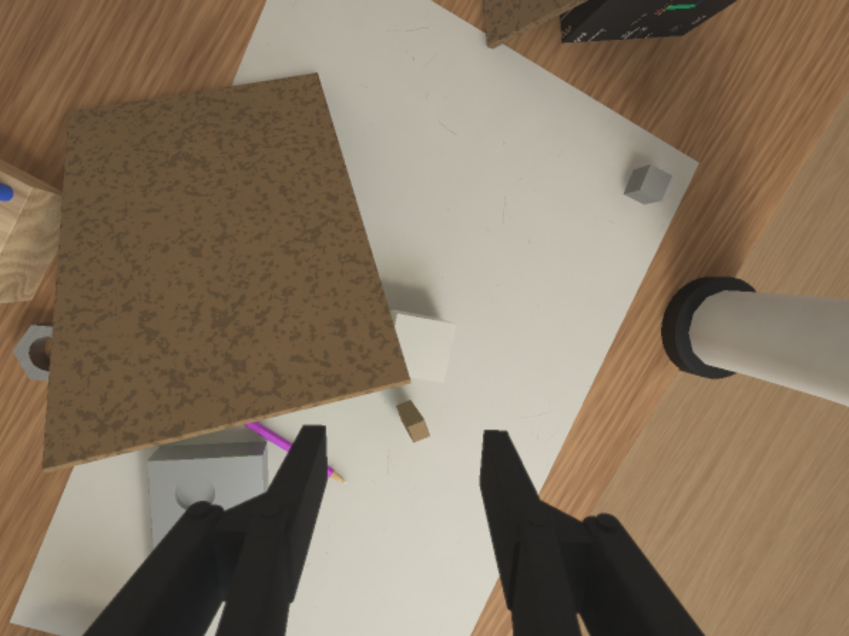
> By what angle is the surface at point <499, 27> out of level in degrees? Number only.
58
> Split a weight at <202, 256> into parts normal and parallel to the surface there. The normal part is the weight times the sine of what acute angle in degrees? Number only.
53
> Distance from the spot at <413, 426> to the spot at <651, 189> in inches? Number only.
10.6
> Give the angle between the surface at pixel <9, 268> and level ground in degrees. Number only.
90
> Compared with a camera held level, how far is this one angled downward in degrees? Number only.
77
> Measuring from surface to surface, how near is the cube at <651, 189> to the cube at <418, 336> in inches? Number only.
7.4
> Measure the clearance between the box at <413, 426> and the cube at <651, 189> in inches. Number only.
9.8
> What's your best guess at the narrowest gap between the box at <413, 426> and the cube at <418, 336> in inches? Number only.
1.0
